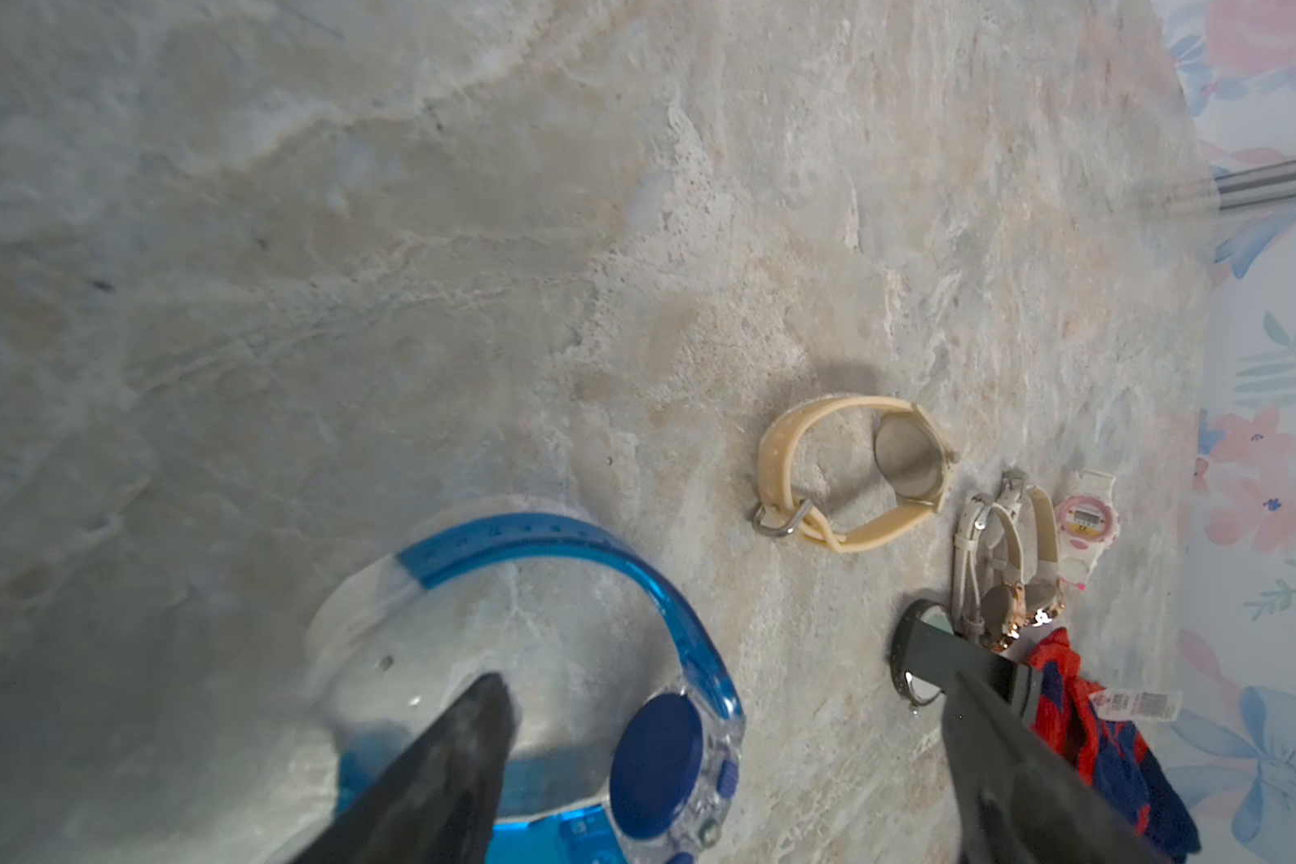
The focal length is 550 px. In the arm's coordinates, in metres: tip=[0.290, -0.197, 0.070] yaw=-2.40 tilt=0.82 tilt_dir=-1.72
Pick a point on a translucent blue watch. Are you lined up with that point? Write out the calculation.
Translucent blue watch: pixel (650, 817)
Spot straight below the gripper: (583, 596)
Offset right in the picture ≈ 0.005 m
Offset up in the picture ≈ -0.042 m
Picture right, in the arm's axes = (cos(yaw), sin(yaw)) = (cos(-2.40), sin(-2.40)) = (-0.737, -0.675)
Picture up, in the arm's axes = (-sin(yaw), cos(yaw)) = (0.675, -0.737)
Move = offset right * picture right + offset up * picture up = 0.005 * (-0.737, -0.675) + (-0.042) * (0.675, -0.737) = (-0.032, 0.028) m
Target = tip + move = (0.290, -0.197) + (-0.032, 0.028) = (0.258, -0.169) m
Length of the move = sqrt((-0.032)^2 + 0.028^2) = 0.043 m
Lined up (within 0.02 m)? 0.043 >= 0.02, so no
